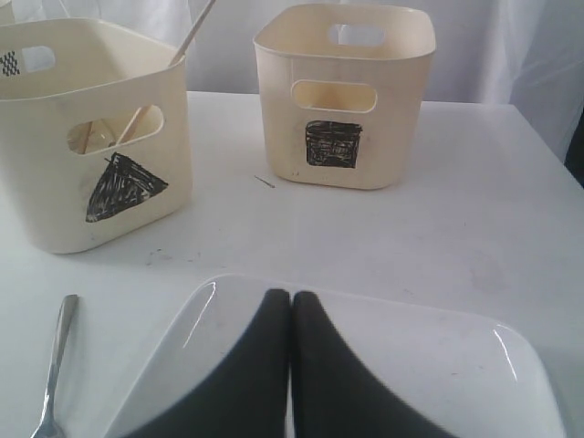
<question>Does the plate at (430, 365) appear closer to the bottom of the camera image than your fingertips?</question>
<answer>Yes</answer>
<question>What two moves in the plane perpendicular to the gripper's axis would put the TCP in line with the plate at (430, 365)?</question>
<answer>Right by 9.8 cm and down by 14.1 cm</answer>
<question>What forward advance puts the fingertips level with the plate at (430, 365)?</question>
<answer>15.0 cm</answer>
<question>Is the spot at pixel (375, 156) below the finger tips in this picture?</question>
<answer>No</answer>
